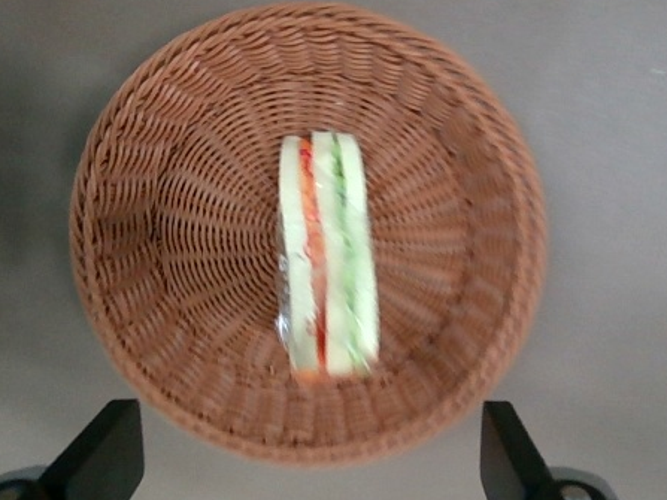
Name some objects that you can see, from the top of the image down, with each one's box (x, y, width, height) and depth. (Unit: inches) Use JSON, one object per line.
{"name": "brown wicker basket", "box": [70, 3, 476, 461], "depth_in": 15.8}
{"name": "wrapped sandwich", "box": [279, 131, 100, 251], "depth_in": 11.9}

